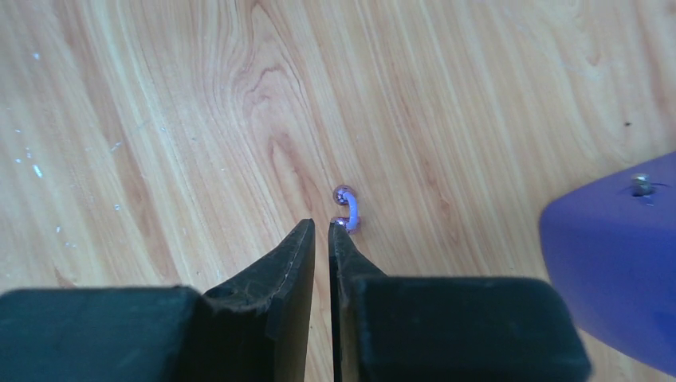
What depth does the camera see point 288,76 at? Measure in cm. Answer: 20.5
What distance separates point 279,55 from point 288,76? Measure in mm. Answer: 13
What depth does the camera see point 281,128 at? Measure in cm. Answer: 20.7
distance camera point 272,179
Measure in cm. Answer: 20.9
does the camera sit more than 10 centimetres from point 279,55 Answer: yes
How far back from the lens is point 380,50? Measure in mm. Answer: 204
